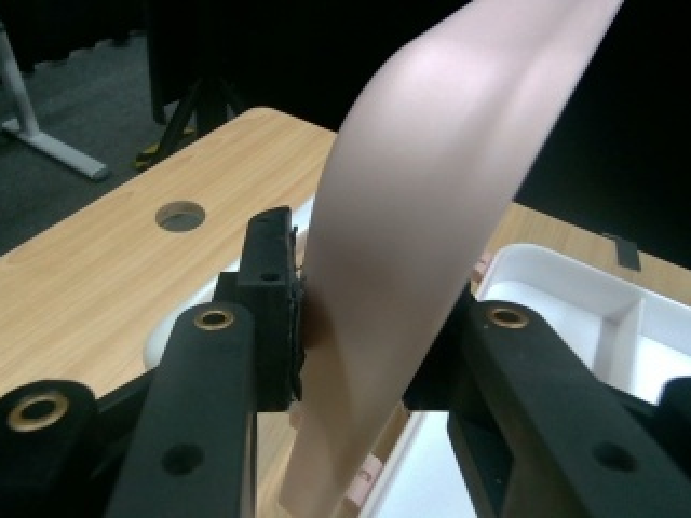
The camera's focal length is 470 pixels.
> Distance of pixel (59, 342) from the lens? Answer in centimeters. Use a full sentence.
From the lens, pixel (59, 342) is about 33.8 cm away.
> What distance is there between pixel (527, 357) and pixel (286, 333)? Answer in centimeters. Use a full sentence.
The distance of pixel (527, 357) from pixel (286, 333) is about 3.9 cm.
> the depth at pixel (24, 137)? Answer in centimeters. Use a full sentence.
Pixel (24, 137) sits 161.3 cm from the camera.
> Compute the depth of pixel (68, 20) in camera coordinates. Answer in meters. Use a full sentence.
Pixel (68, 20) sits 2.086 m from the camera.
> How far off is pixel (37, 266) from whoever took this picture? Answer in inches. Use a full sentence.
From the viewpoint of this photo, pixel (37, 266) is 15.2 in away.
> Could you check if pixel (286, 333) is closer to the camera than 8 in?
Yes
